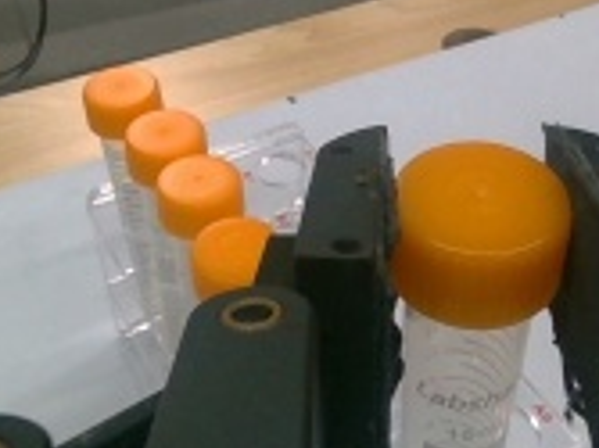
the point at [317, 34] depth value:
51cm
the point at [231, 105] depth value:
45cm
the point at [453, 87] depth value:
43cm
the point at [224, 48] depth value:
49cm
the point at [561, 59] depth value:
45cm
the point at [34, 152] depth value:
42cm
